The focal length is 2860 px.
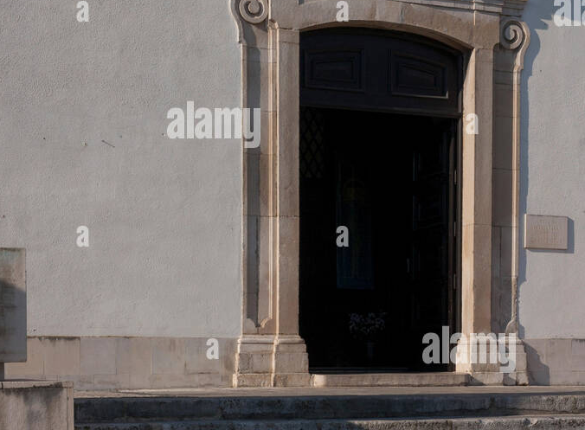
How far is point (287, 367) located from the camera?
1063 inches

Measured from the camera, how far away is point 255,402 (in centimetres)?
1960

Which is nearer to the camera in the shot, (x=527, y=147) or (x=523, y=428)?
(x=523, y=428)

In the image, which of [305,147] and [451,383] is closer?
[451,383]

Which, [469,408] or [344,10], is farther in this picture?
[344,10]

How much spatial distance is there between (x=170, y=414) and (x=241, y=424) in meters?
0.62

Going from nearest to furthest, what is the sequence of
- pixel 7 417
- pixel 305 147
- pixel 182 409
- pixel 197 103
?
pixel 7 417 < pixel 182 409 < pixel 197 103 < pixel 305 147

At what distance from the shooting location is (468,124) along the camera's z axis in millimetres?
29518

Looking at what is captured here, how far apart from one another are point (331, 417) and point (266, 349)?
710cm

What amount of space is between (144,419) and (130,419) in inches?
4.3

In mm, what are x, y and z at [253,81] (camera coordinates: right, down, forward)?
(-372, -1290, 27701)

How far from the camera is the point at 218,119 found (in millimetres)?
27339

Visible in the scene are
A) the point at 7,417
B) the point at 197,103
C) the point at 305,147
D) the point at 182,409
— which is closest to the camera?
the point at 7,417

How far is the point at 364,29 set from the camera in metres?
29.2

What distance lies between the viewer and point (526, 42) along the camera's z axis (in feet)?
99.0

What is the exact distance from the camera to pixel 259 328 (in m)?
27.2

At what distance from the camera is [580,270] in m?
30.4

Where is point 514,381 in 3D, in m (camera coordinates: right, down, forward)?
(2.26, 1.69, 29.28)

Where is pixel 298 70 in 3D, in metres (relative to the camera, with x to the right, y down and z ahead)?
(0.06, -1.42, 28.09)

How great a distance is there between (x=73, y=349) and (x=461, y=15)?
6.40 meters

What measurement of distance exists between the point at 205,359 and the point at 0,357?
1178cm

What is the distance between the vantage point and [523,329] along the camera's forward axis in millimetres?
29758

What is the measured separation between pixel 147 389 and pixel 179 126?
2.68 m
